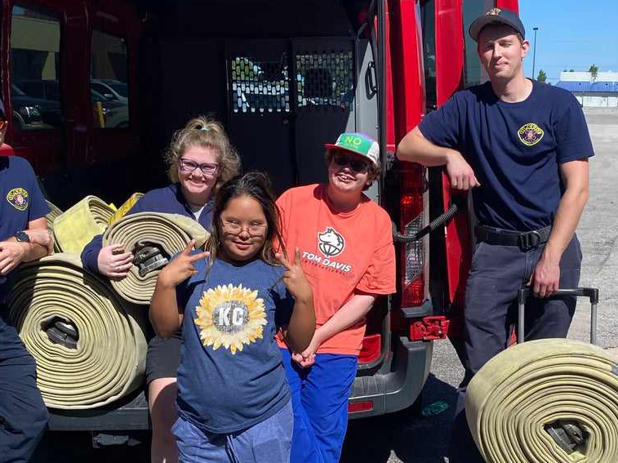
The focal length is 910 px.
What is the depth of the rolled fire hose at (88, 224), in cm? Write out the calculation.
Edge pixels: (59, 249), (112, 204)
True span ≈ 29.5 cm
Span in pixels = sqrt((112 - 59)^2 + (249 - 204)^2) = 70 px
Depth = focal length * true span / span in pixels = 910 * 29.5 / 70 = 383.5 cm
